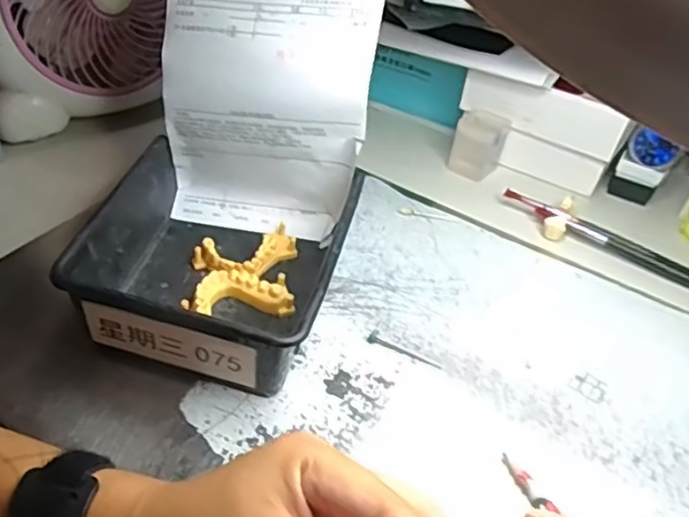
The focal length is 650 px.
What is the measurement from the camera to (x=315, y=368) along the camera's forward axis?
0.422 m

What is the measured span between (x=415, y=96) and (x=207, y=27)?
0.296 metres

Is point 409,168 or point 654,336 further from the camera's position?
point 409,168

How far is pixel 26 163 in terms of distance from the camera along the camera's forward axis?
20.55 inches

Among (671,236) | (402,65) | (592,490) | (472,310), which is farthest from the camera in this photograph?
(402,65)

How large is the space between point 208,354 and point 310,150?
0.176 m

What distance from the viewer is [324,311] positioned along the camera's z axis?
462 mm

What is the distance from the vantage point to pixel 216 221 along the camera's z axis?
51.3 centimetres

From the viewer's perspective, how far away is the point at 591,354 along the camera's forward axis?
461mm

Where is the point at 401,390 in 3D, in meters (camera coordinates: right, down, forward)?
(0.033, 0.083, 0.419)

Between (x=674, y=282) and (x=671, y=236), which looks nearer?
(x=674, y=282)

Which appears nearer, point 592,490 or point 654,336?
point 592,490

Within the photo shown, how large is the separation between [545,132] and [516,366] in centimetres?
23.8

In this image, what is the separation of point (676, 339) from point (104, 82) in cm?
51.3

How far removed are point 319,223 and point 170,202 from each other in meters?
0.123

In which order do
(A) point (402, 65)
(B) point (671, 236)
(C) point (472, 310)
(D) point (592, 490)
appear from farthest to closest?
(A) point (402, 65), (B) point (671, 236), (C) point (472, 310), (D) point (592, 490)

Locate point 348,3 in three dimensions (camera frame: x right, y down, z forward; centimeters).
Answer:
(0.1, -16.9, 44.0)

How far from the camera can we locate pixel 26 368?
1.286ft

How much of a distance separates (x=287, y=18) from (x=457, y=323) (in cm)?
24.0

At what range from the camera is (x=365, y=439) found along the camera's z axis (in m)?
0.388

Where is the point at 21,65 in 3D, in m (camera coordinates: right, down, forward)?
(-0.291, -0.176, 0.542)

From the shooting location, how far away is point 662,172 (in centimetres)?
58.2

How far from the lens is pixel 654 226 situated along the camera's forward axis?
597 mm
